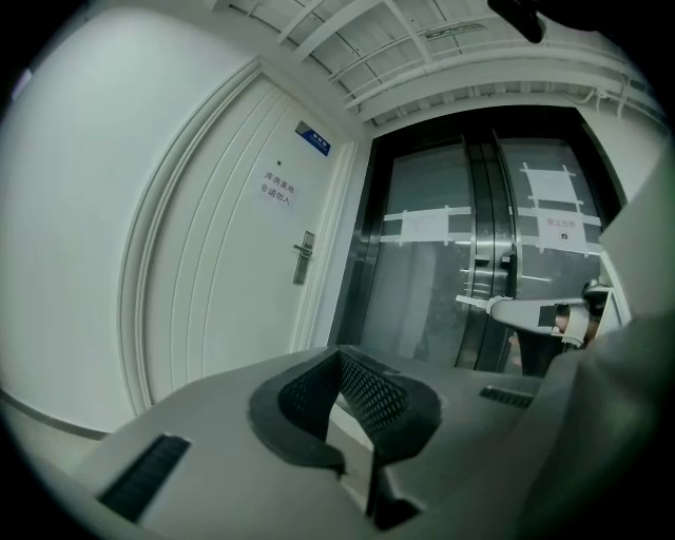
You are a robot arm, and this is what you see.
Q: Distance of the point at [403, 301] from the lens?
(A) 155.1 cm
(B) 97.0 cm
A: (B)
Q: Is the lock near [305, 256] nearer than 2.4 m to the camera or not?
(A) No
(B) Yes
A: (B)
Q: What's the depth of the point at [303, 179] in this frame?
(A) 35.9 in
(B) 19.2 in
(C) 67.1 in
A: (A)
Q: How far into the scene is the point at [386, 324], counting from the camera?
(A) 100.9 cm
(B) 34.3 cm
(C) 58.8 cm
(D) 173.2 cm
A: (A)
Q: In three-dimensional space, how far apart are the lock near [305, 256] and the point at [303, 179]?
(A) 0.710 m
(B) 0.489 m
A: (B)
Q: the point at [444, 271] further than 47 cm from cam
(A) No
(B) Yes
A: (B)
